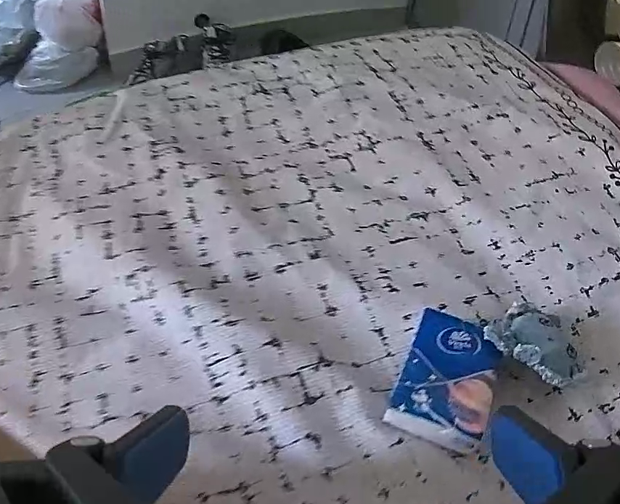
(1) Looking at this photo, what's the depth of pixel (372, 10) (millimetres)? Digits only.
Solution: 1543
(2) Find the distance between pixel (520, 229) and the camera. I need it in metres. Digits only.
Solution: 0.370
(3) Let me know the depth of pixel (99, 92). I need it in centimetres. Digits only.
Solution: 129.0
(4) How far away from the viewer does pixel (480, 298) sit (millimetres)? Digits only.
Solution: 337
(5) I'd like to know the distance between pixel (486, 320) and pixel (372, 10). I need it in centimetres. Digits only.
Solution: 145.2
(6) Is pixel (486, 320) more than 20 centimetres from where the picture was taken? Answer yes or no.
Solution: yes
